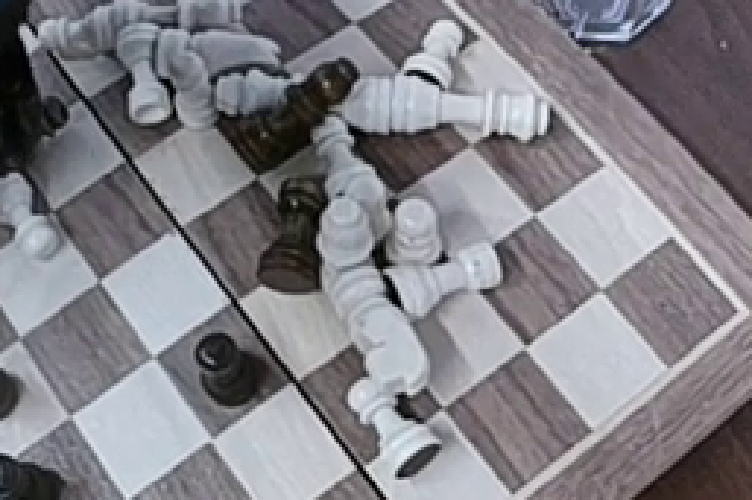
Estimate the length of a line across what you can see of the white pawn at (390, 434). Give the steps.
True size ≈ 2.8 cm
Endpoints: (350, 393), (422, 466)
Size in the image = sqrt((422 - 350)^2 + (466 - 393)^2) = 103 px
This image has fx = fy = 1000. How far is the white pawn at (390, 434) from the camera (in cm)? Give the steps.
Depth = focal length * true size / size in the image = 1000 * 2.8 / 103 = 27.2 cm
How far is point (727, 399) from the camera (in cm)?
27.1
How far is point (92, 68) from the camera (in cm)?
32.1
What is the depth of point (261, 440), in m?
0.274
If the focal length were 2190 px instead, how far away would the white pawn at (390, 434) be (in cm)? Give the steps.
Depth = focal length * true size / size in the image = 2190 * 2.8 / 103 = 59.5 cm
